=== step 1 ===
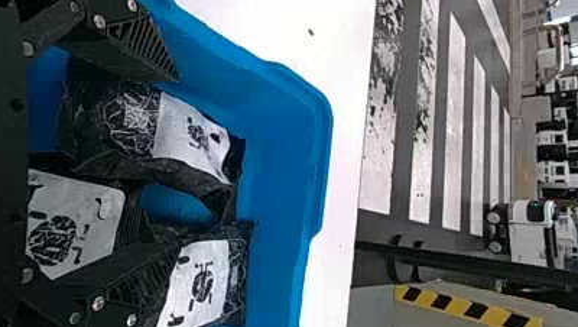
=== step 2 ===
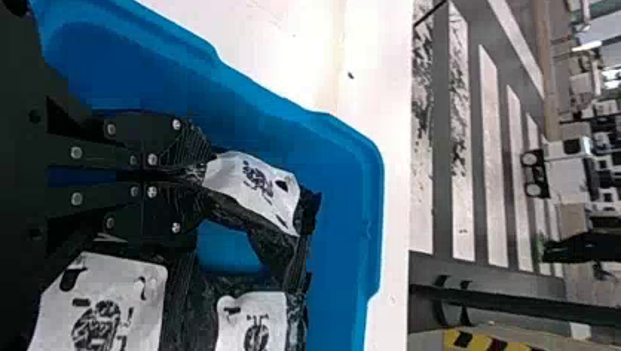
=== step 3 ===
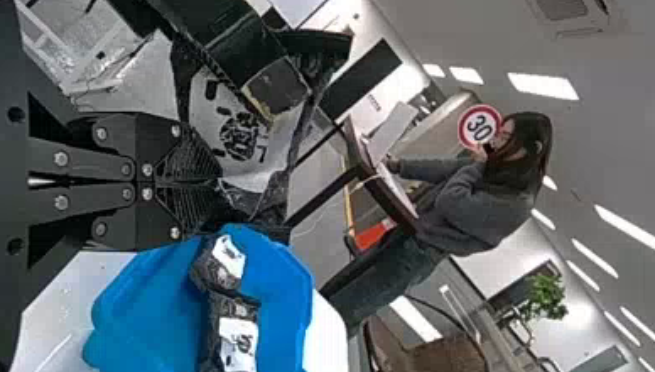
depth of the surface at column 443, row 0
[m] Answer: 4.38 m
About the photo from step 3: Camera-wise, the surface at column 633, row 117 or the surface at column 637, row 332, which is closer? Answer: the surface at column 633, row 117
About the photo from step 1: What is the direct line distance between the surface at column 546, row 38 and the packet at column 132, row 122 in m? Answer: 8.21 m
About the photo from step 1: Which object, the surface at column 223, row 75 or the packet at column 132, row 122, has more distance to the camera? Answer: the surface at column 223, row 75
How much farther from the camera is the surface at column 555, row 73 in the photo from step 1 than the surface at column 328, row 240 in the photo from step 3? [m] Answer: 2.06 m
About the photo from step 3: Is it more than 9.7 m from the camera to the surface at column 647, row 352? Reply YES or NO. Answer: NO
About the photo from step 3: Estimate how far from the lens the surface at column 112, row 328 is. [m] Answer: 0.29 m
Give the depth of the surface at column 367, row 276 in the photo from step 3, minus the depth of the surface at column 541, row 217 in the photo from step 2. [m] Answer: -3.01 m
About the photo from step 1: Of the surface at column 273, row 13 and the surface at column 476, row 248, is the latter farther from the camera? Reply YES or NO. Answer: YES
